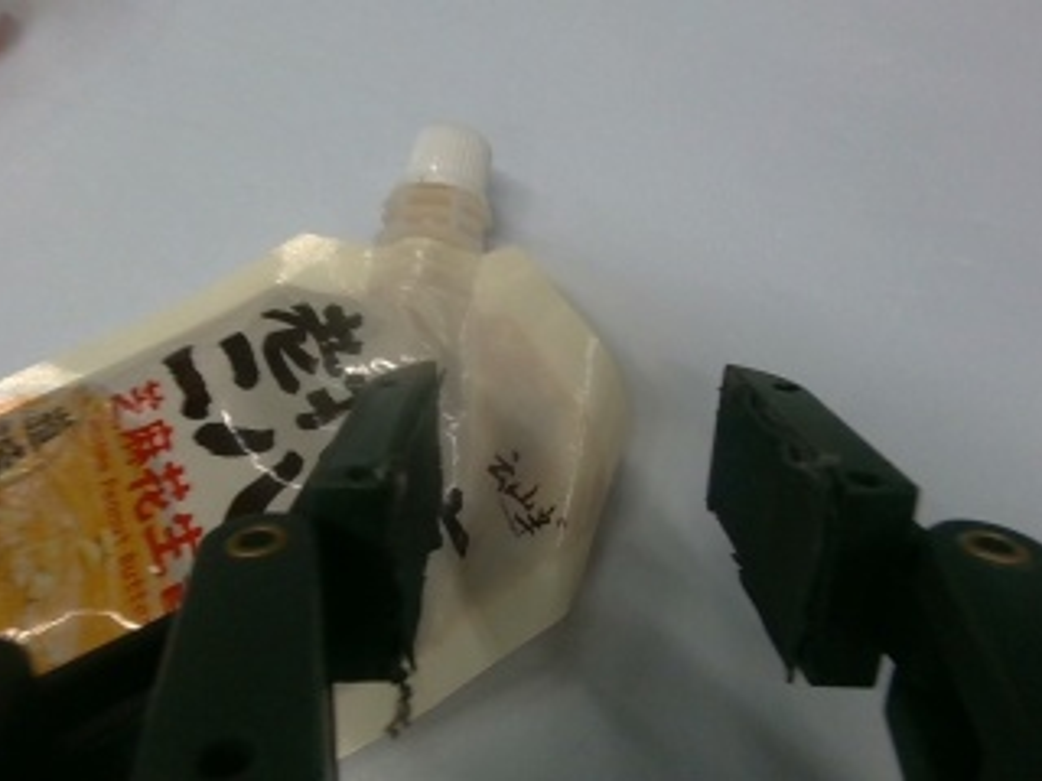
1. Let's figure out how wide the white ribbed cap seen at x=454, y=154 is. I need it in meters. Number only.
0.015
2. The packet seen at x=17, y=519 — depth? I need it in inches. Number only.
4.3
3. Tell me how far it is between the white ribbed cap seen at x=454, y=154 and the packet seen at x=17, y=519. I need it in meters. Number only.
0.098
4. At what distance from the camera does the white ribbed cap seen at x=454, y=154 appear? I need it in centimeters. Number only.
13.9
